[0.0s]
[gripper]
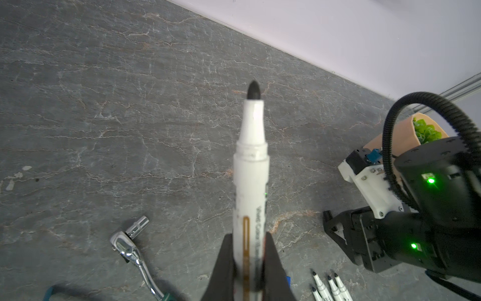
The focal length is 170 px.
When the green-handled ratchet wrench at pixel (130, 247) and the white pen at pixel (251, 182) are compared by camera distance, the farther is the green-handled ratchet wrench.
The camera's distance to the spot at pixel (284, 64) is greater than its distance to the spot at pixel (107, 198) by 0.24 m.
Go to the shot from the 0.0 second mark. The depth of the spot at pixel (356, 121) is 0.48 m.
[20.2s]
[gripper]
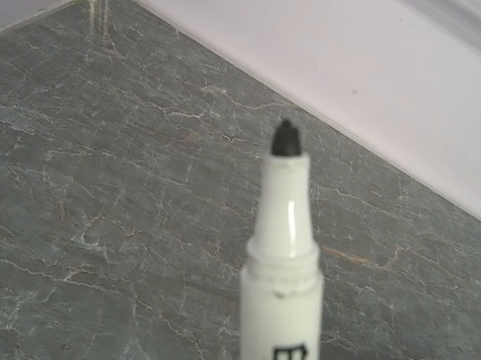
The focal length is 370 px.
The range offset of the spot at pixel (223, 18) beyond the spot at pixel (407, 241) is 0.10 m.
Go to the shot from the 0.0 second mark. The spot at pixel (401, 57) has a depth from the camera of 0.51 m.
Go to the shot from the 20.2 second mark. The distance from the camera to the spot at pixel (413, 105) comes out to 0.49 m.
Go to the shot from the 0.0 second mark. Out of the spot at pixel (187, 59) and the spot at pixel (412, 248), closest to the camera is the spot at pixel (412, 248).
